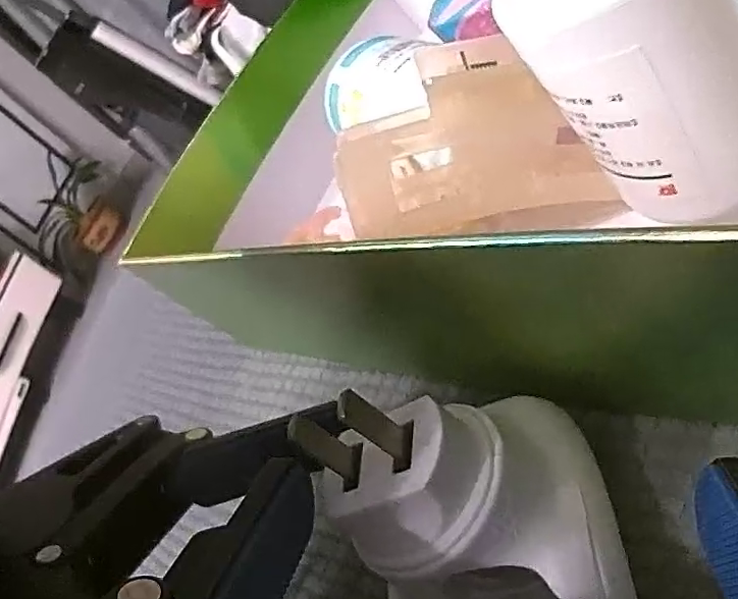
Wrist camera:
Find the depth of point column 716, row 390. [m] Number only. 0.09
between point column 616, row 138 and point column 13, row 244 which is further from camera point column 13, row 244
What's the distance to point column 506, row 440 from the camera position? [m] Number only. 0.12
Estimate the distance from the camera to point column 316, row 282. [m] Number only. 0.13
